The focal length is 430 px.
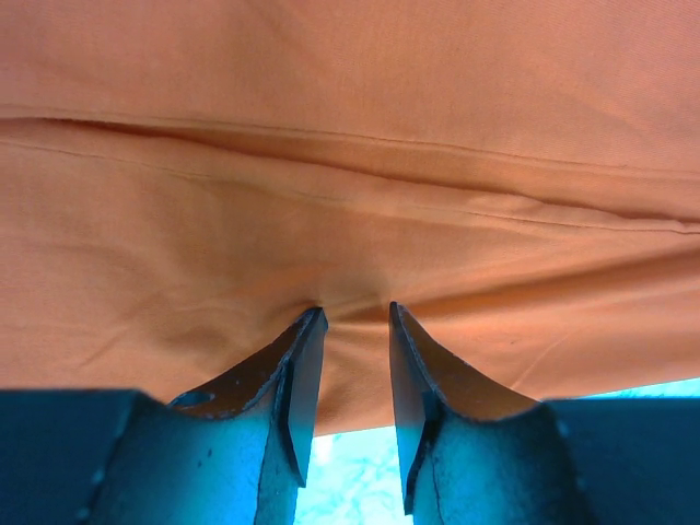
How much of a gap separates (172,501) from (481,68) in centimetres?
12.9

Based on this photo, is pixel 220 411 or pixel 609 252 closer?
pixel 220 411

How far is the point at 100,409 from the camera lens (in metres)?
0.033

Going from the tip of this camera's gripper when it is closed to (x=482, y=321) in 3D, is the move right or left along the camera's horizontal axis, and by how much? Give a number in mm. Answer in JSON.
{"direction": "right", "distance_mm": 52}

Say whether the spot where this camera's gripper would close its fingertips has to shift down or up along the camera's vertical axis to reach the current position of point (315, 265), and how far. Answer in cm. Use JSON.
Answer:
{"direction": "up", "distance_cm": 1.8}

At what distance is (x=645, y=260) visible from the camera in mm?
178

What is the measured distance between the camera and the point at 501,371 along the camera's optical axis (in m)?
0.194

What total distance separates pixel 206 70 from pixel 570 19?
0.343 ft

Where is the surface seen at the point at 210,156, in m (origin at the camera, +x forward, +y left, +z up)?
(0.116, 0.040, 0.029)

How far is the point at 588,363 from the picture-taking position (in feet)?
0.670

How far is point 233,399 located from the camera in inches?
2.86

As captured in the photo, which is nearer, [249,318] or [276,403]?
[276,403]

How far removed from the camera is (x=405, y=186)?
135 millimetres

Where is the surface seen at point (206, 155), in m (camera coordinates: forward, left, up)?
(0.116, 0.041, 0.029)

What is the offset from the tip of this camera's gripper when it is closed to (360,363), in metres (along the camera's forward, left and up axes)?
(0.019, -0.003, -0.020)

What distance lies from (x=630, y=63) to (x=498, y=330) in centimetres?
10.5

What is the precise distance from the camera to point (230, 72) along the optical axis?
0.350 feet

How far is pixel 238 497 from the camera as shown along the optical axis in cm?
6.1

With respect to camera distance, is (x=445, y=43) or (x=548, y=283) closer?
(x=445, y=43)

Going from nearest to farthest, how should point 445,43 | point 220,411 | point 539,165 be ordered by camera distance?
point 220,411, point 445,43, point 539,165

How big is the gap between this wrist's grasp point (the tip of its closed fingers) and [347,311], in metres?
0.005

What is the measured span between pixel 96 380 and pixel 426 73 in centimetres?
14.3

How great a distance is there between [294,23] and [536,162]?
0.088 m

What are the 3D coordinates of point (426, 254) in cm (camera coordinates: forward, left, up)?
(14.8, -2.4, 0.3)

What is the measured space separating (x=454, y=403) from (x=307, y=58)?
9.1 centimetres

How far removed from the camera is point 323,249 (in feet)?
0.456

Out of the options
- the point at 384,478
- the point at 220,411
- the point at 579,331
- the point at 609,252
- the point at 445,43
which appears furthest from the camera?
the point at 384,478
